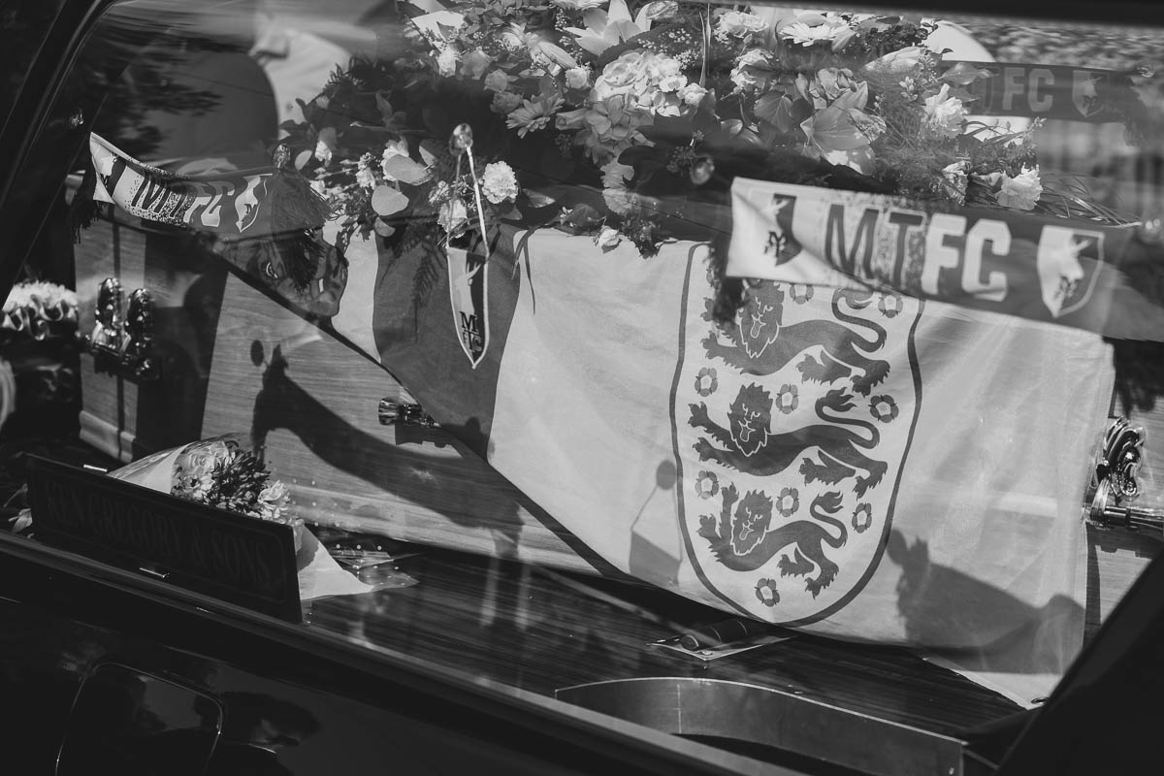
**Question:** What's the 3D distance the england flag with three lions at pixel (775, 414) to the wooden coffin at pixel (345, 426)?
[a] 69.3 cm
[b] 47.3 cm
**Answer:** a

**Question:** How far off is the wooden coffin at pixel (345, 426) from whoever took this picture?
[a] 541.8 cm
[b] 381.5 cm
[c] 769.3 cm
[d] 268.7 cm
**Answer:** d

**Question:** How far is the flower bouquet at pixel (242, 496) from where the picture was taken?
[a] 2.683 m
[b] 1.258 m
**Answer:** a

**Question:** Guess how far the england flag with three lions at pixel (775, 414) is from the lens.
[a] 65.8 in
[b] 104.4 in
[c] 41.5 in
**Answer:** b

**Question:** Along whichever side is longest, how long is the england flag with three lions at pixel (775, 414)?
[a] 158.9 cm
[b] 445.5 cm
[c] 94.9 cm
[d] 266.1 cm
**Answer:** a

